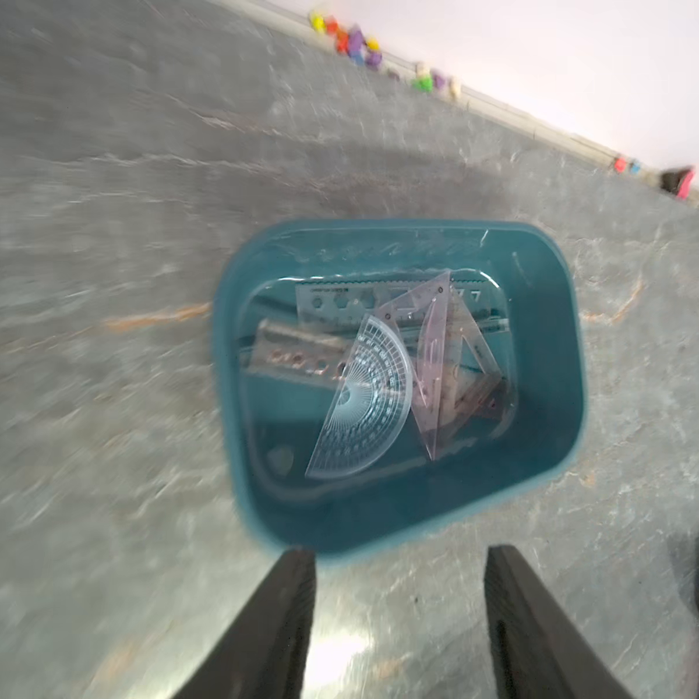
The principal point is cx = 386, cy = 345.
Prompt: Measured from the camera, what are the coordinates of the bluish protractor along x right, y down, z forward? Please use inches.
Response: (-0.6, 1.5, 11.0)

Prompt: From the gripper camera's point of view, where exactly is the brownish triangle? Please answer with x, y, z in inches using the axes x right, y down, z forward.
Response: (1.3, 0.5, 12.1)

